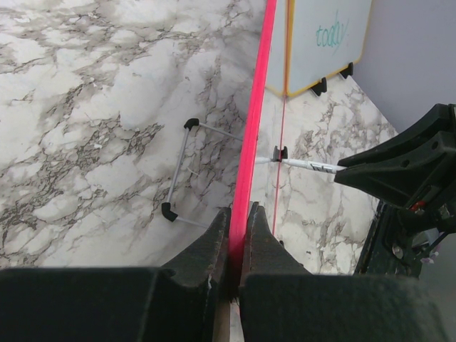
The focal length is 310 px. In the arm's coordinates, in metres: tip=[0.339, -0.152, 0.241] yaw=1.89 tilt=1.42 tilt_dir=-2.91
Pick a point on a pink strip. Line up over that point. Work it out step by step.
Pink strip: pixel (253, 121)
Where the gripper would land: (131, 287)
Gap right in the picture ~ -0.013 m (measured parallel to the ground, though from here the point appears right of the landing spot)
Gap up in the picture ~ 0.028 m
Picture right, in the arm's axes = (cos(yaw), sin(yaw)) = (cos(1.89), sin(1.89)) = (-0.314, 0.949)
Picture up, in the arm's axes = (-sin(yaw), cos(yaw)) = (-0.949, -0.314)
Move = gap right * picture right + gap up * picture up = -0.013 * (-0.314, 0.949) + 0.028 * (-0.949, -0.314) = (-0.022, -0.021) m
Goal = tip + move = (0.339, -0.152) + (-0.022, -0.021) = (0.317, -0.173) m
Length of the move = sqrt((-0.022)**2 + (-0.021)**2) = 0.030 m
Already lined up (within 0.02 m)? 0.030 >= 0.02, so no
